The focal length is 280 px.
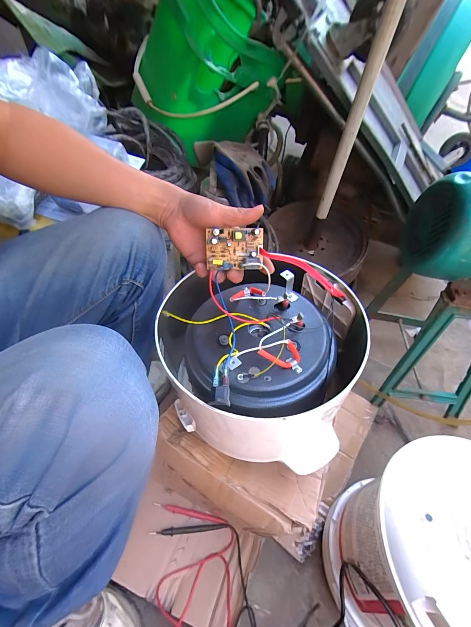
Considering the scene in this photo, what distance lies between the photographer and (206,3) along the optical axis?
0.58 meters

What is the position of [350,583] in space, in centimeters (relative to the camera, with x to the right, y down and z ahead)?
(17.6, 41.4, 43.2)

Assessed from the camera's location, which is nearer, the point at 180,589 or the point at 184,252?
the point at 184,252

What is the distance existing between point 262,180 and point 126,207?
0.34 metres

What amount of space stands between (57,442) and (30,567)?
0.11 m

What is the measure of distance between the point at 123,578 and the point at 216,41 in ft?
3.40

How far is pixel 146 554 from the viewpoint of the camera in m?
0.48

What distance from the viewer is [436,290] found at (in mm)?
957

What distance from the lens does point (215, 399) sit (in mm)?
278

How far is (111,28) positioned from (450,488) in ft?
5.11

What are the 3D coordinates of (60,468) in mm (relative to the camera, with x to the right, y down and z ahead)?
(-107, 95, 172)

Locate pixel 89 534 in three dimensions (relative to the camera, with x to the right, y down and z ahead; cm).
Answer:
(-11.5, 17.5, 22.3)

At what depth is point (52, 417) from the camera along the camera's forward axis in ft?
0.56

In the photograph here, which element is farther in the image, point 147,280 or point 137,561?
point 137,561

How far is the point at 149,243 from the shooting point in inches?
15.12

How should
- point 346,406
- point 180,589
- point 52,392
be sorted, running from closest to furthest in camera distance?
point 52,392 < point 180,589 < point 346,406

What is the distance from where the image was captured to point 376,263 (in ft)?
3.67

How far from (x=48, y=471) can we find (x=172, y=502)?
45.3 cm

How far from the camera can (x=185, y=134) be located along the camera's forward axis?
893mm

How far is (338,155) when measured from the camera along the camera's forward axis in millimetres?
643

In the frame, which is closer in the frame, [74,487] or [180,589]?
[74,487]

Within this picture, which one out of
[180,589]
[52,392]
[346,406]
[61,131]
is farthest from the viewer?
[346,406]

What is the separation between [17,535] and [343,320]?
0.41 meters
